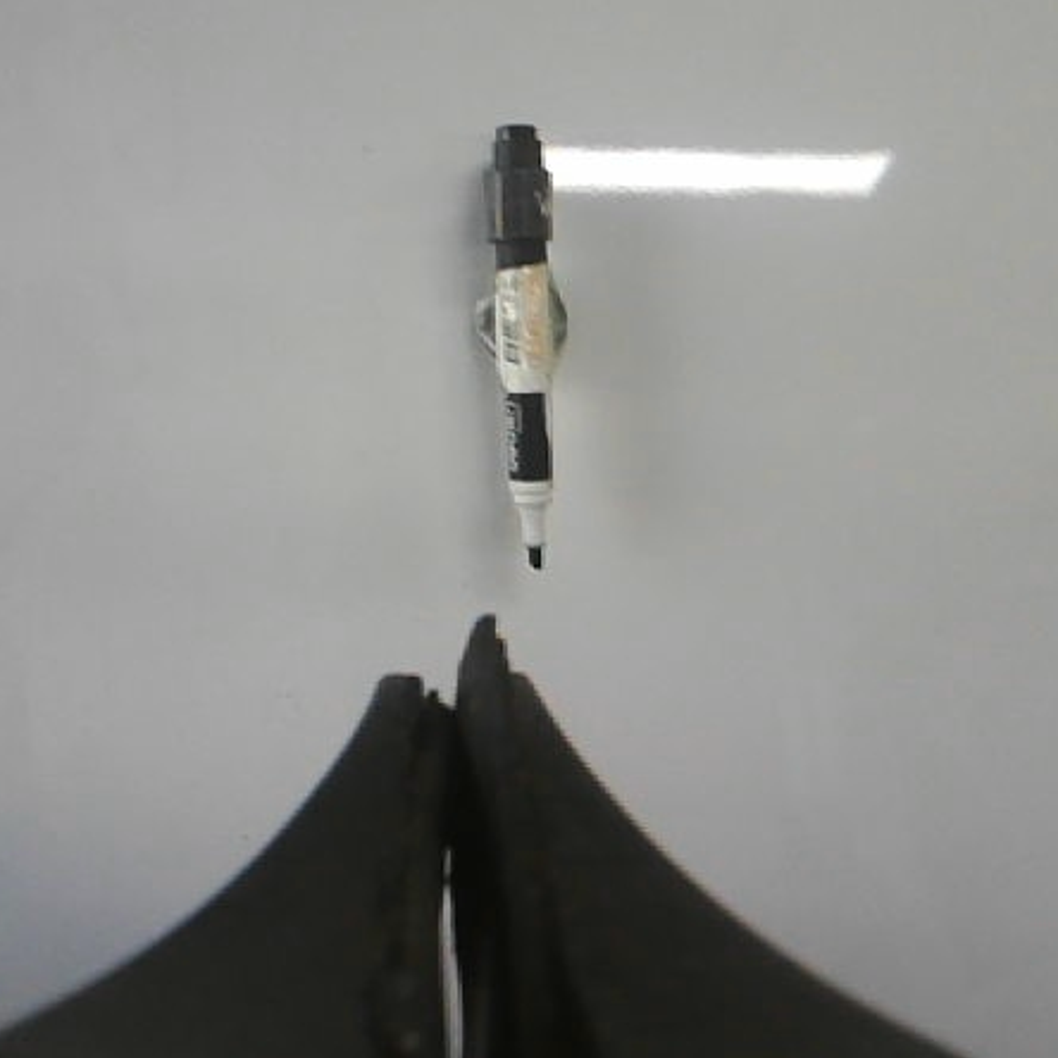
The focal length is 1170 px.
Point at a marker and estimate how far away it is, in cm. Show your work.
Pixel: (518, 187)
Endpoints: (518, 124), (537, 567)
Span in the image = √((537 - 518)² + (567 - 124)²) = 443 px
Physical span ≈ 13.6 cm
Depth = focal length × physical span / span in the image = 1170 × 13.6 / 443 = 35.9 cm
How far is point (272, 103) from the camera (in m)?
0.367
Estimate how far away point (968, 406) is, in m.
0.388
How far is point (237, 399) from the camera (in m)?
0.384
